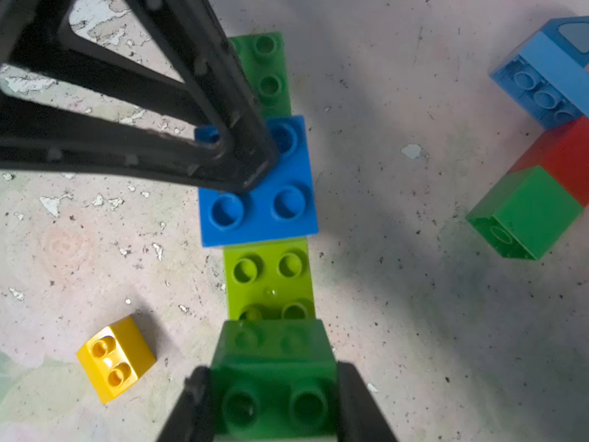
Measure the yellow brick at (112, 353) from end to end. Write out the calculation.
Physical size: about 3.2 cm
Endpoints: (100, 331), (131, 386)
Size in the image = sqrt((131 - 100)^2 + (386 - 331)^2) = 63 px
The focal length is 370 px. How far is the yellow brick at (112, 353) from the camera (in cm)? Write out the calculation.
Distance = focal length * physical size / size in the image = 370 * 3.2 / 63 = 18.8 cm
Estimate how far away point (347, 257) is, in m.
0.230
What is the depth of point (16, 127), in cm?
7.3
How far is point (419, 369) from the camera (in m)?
0.218
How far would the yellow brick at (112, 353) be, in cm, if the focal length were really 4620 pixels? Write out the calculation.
Distance = focal length * physical size / size in the image = 4620 * 3.2 / 63 = 234.7 cm
